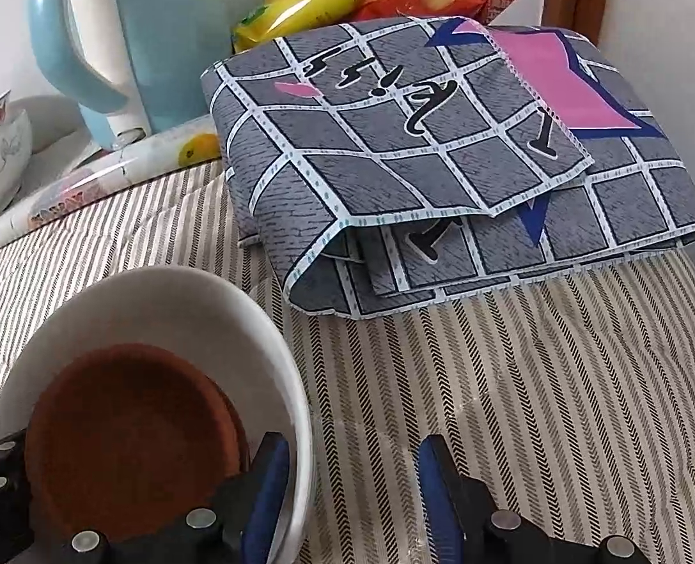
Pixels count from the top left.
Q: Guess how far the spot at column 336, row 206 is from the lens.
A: around 0.128 metres
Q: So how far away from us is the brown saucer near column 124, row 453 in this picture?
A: around 0.101 metres
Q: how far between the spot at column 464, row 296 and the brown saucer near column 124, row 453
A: around 0.151 metres
